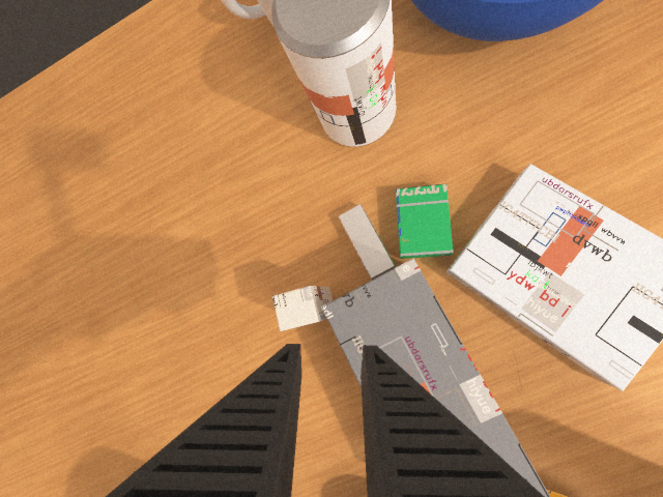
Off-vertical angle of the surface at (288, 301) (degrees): 90
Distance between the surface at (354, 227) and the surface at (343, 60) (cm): 12.3
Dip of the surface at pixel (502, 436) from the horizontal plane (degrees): 0
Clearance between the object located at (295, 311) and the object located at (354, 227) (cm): 3.5
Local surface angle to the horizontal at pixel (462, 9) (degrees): 87
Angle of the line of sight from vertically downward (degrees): 14
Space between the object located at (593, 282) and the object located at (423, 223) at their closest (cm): 0.5
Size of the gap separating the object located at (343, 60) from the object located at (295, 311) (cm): 12.1
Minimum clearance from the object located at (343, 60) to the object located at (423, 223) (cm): 4.9
